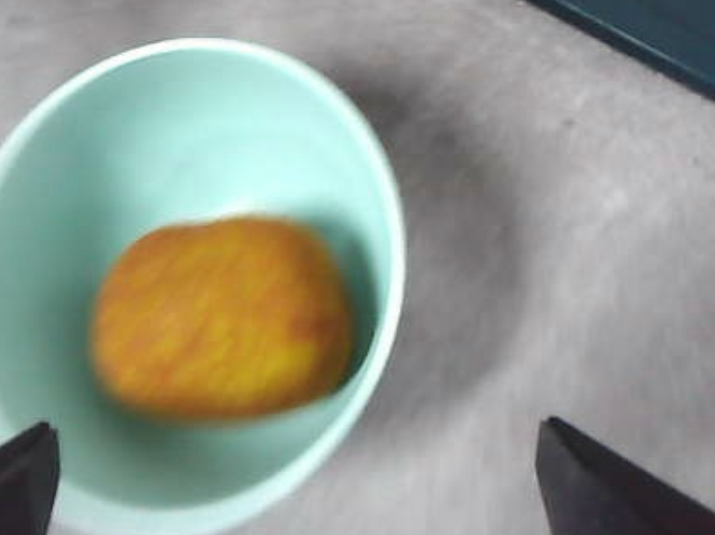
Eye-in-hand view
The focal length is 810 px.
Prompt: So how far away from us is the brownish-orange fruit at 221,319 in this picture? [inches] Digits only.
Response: 8.1

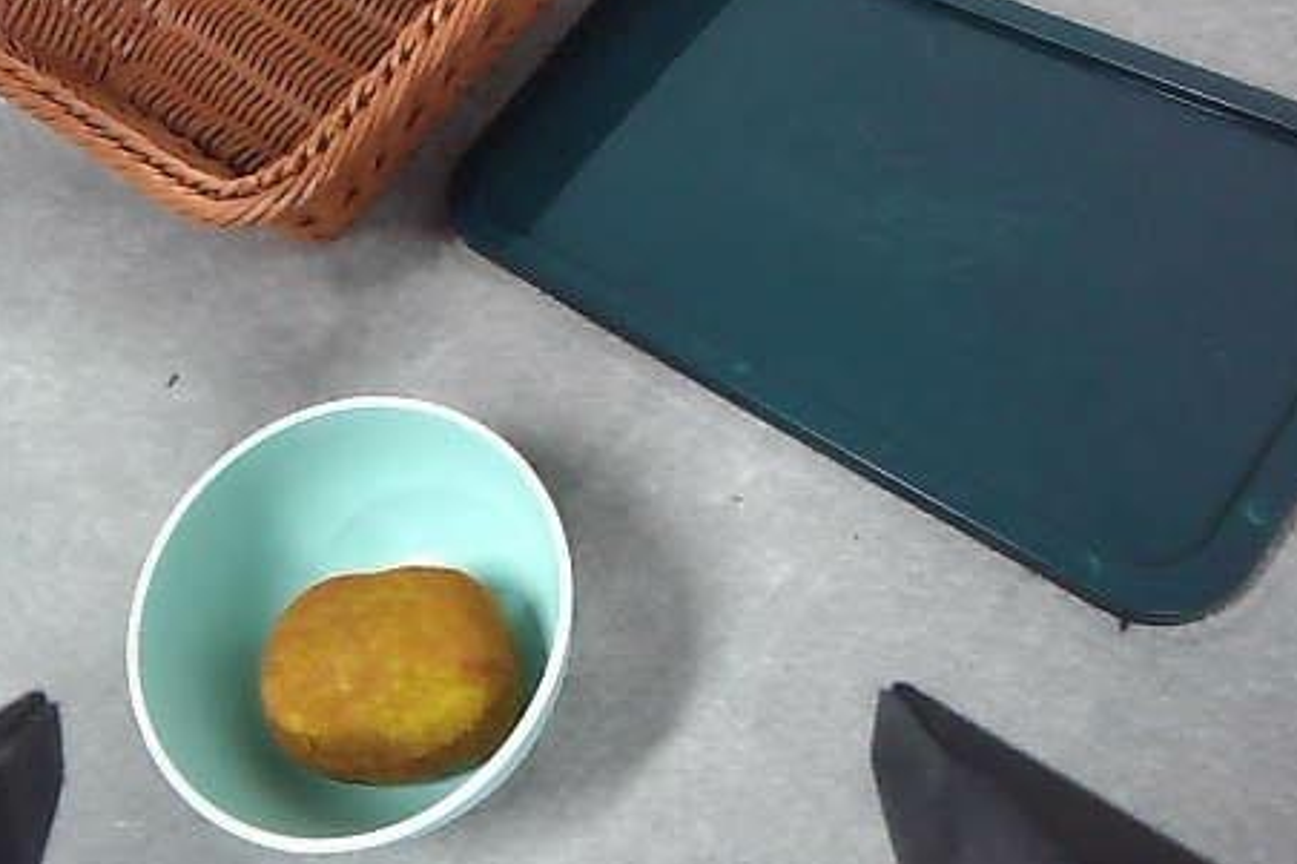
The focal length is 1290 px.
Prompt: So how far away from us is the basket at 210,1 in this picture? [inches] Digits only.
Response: 20.4

